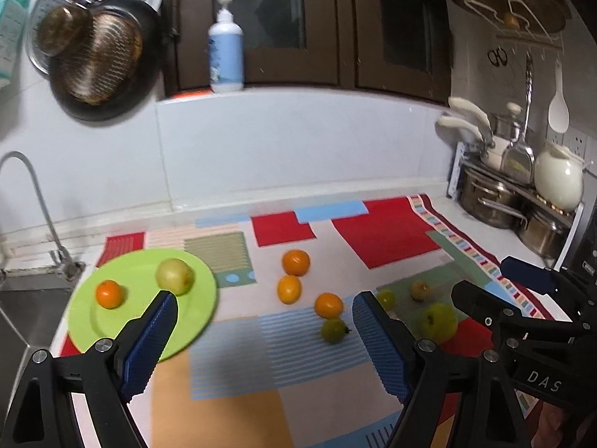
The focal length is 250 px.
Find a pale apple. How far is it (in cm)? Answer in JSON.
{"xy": [174, 276], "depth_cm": 29.8}
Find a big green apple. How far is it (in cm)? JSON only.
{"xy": [438, 321], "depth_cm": 21.1}
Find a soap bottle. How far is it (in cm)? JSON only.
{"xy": [226, 49], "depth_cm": 34.4}
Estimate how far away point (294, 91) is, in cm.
40.8
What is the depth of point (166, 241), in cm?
42.6
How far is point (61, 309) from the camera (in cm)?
30.5
